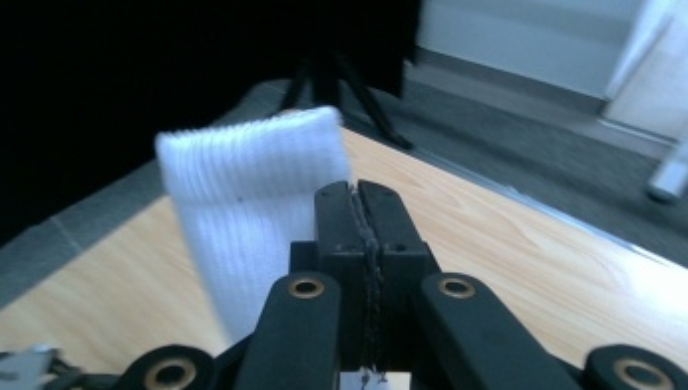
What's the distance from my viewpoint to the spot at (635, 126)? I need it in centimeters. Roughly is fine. 165 cm
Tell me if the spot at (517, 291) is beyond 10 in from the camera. yes
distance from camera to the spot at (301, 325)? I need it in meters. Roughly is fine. 0.06 m
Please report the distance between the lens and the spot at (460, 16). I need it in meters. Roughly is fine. 1.73 m
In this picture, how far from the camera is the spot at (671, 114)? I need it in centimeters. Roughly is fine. 158 cm
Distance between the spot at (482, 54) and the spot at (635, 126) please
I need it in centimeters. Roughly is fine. 61 cm
